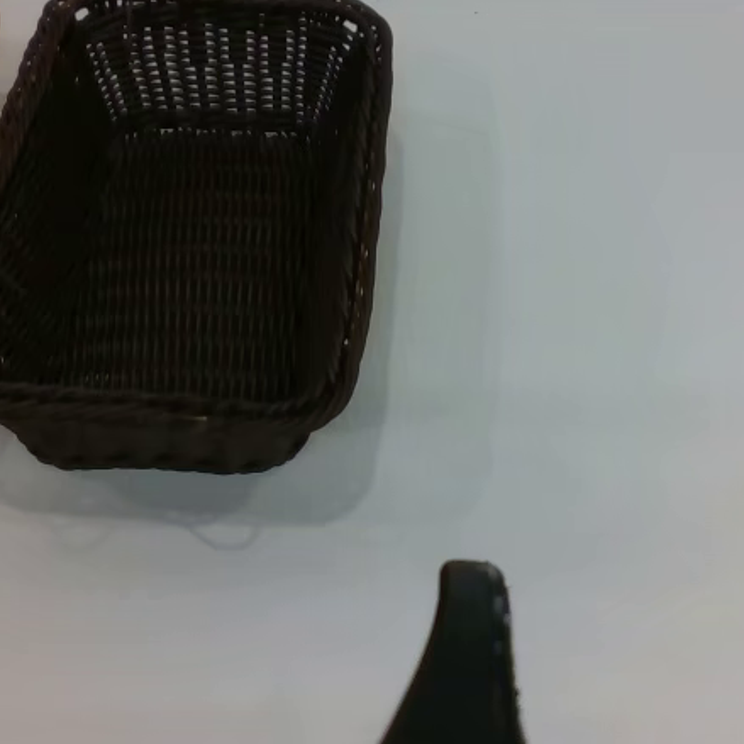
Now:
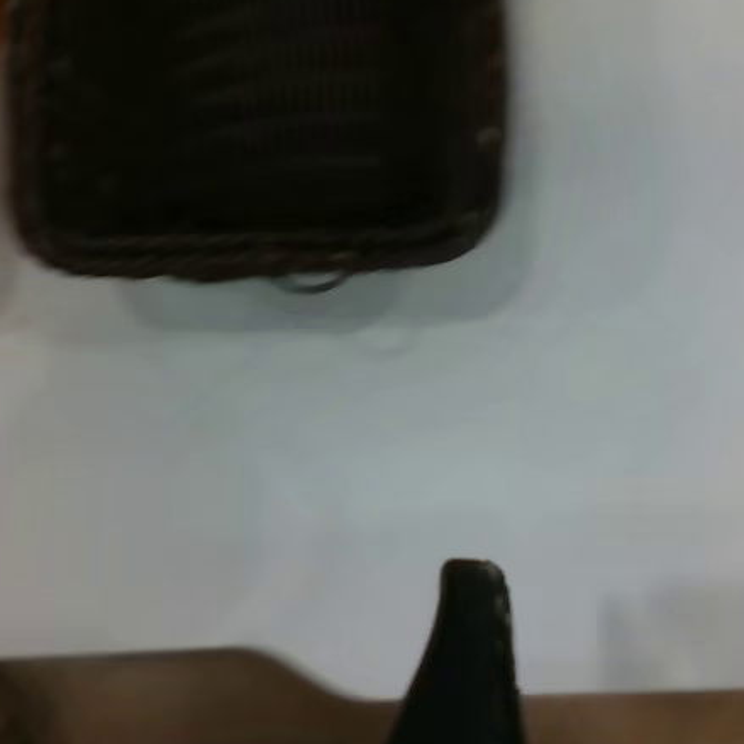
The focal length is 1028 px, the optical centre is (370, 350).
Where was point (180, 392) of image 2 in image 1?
[25, 569]
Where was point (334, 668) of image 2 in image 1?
out of view
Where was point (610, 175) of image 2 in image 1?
[445, 417]
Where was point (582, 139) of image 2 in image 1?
[423, 387]
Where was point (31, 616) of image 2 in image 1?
out of view
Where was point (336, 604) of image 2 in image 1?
out of view
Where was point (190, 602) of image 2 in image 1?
out of view
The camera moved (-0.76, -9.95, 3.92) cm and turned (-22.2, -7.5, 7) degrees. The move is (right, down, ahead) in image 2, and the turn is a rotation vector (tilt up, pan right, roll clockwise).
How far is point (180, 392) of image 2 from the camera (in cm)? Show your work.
In image 1: (25, 569)
Lens distortion: small
Without the rotation = (25, 569) rotated by (22.2, 7.5, -7) degrees = (177, 196)
Parallax in y = 196 - 392 = -196 px
Pixels from centre = 196 - 350 = -154 px
Depth = (focal length * move down - pixels from centre * move ahead) / parallax = (1028 * (-9.95) - (-154) * 3.92) / (-196) = (-10228.6 - (-603.68)) / (-196) = -9624.92 / (-196) = 49.1 cm
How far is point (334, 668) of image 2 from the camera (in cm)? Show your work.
In image 1: out of view, so can't triangulate
Estimated depth ≈ 44.9 cm
